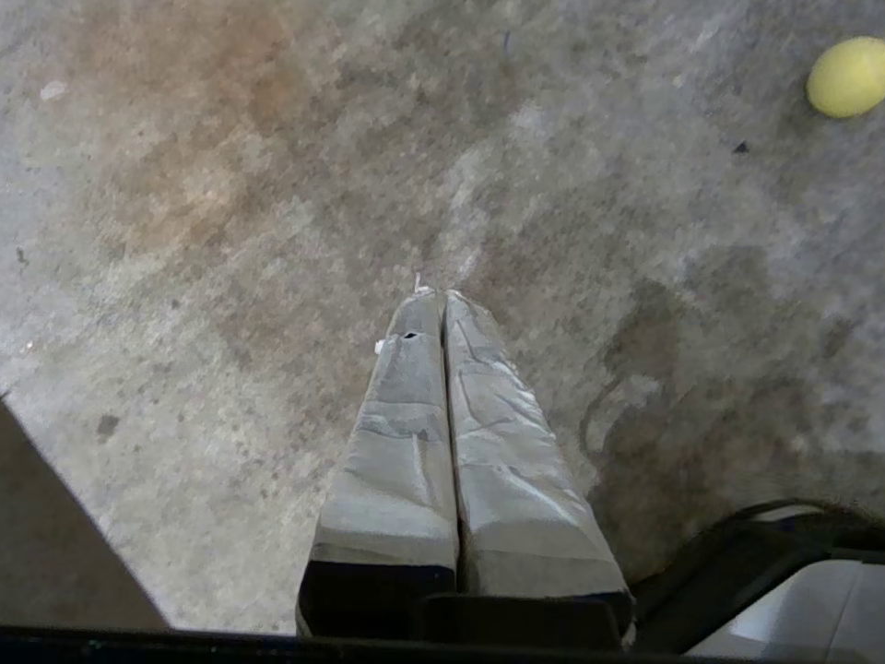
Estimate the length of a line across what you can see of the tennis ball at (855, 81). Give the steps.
Real size ≈ 6.6 cm
Endpoints: (836, 44), (869, 109)
Size in the image = √((869 - 836)² + (109 - 44)²) = 73 px
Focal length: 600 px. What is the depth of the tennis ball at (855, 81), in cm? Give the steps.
Depth = focal length · real size / size in the image = 600 · 6.6 / 73 = 54.2 cm
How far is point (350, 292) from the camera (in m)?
0.59
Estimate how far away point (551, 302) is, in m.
0.58
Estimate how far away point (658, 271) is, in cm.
57.9
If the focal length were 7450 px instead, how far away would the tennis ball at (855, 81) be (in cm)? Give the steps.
Depth = focal length · real size / size in the image = 7450 · 6.6 / 73 = 673.6 cm
